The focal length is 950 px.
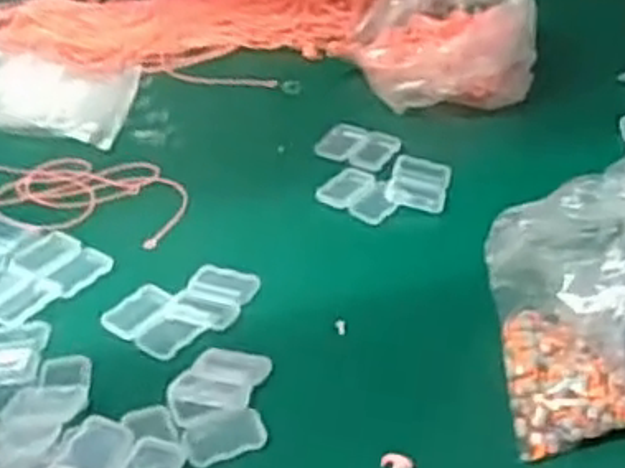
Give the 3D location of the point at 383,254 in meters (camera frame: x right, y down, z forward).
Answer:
(0.064, 0.019, 0.858)

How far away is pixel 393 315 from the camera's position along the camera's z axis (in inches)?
31.31

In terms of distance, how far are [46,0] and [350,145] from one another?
18.71 inches

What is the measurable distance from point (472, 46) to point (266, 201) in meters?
0.286

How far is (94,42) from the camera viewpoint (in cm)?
116.2

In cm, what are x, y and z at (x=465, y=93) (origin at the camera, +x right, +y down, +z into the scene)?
(16.7, -15.4, 103.0)

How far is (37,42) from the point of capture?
1.141 meters

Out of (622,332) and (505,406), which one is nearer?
(622,332)

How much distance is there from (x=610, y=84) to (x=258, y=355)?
56.6 cm

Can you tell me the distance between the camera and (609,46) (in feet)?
3.751

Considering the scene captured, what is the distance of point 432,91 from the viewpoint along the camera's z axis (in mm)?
1025

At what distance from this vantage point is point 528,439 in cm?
65.9

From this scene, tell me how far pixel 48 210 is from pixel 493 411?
465 mm

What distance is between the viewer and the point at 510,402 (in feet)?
2.237

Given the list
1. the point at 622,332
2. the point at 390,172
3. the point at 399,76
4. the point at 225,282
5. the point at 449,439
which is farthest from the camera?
the point at 399,76

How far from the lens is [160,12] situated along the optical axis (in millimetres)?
1211

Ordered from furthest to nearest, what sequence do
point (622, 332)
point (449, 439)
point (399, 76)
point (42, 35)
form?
point (42, 35)
point (399, 76)
point (449, 439)
point (622, 332)

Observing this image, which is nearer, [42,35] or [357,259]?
[357,259]

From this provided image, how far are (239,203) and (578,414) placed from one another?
40.3 centimetres

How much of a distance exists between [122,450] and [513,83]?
0.599 meters

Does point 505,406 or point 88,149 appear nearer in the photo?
point 505,406

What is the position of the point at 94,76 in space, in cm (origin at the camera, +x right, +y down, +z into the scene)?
(-22.7, -16.7, 107.1)

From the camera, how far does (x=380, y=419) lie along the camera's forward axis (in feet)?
2.327
